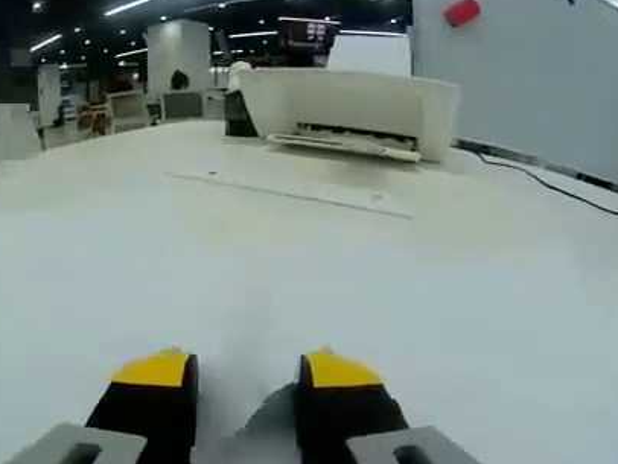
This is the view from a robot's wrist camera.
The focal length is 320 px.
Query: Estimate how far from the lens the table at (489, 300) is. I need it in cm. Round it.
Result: 18 cm
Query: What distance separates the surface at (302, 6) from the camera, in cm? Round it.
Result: 442 cm
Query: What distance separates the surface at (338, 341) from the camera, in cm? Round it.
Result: 14 cm
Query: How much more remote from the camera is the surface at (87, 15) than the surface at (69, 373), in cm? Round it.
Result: 301 cm
